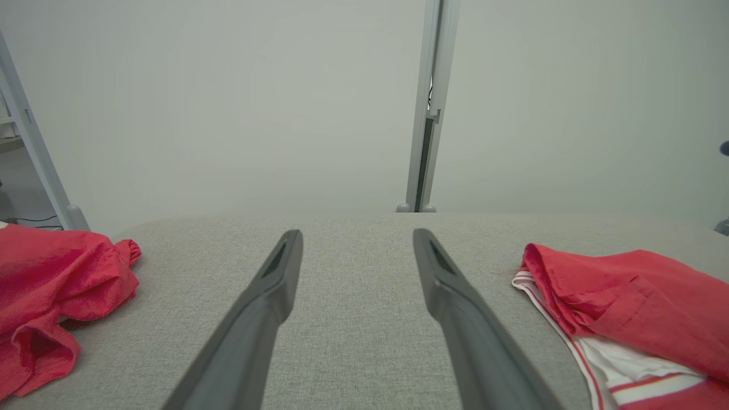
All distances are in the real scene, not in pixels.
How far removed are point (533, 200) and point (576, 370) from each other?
0.70 meters

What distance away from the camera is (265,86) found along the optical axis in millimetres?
648

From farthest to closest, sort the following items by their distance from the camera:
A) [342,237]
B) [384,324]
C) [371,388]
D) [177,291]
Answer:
[342,237], [177,291], [384,324], [371,388]

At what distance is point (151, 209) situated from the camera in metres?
0.78

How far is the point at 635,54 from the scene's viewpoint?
63.1 cm

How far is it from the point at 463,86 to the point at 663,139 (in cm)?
60.9

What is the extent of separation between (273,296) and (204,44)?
2.444ft

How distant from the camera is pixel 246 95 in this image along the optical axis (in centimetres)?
65.4

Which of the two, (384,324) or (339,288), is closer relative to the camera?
(384,324)

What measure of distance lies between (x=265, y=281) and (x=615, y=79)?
94.9cm

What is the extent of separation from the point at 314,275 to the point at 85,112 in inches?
30.96

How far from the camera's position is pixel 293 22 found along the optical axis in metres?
0.59

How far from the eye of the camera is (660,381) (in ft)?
0.63

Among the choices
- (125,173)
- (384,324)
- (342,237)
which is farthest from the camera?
(125,173)

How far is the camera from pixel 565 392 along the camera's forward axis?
19.7 centimetres

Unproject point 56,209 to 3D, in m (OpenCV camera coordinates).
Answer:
(-0.873, -0.023, 0.738)

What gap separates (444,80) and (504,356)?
715 millimetres

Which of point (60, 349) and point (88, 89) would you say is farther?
point (88, 89)

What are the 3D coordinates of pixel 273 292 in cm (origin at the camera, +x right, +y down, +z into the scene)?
(-2.4, 2.0, 7.4)

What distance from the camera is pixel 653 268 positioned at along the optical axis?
0.26 meters

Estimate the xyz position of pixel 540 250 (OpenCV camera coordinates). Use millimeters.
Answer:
(185, 35, 286)

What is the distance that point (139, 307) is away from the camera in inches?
10.28

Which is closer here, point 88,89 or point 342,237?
point 342,237
